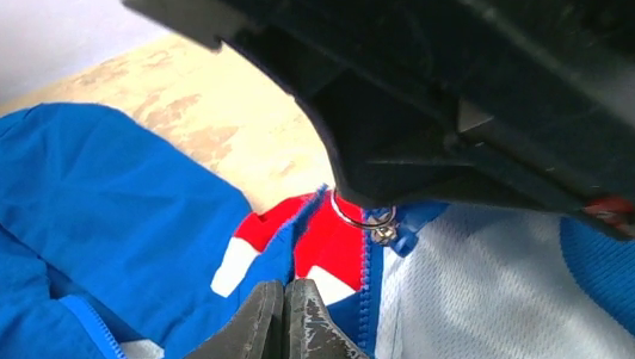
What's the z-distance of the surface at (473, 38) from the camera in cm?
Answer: 4.9 cm.
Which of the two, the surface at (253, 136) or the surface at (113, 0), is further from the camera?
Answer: The surface at (113, 0).
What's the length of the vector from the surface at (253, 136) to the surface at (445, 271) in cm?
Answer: 28.4 cm.
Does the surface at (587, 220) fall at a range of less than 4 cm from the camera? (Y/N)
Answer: N.
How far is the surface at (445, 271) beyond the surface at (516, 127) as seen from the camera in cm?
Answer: 11.6 cm.
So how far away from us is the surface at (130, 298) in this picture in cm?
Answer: 29.9 cm.
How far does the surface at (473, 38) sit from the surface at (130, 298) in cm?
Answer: 29.2 cm.
